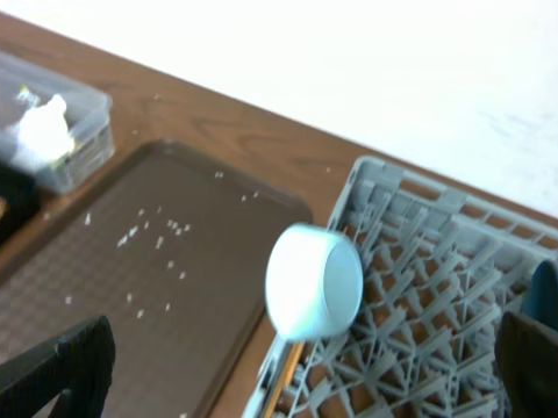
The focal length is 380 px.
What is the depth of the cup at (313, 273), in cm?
35.6
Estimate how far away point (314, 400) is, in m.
0.414
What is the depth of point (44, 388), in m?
0.070
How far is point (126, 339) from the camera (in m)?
0.425
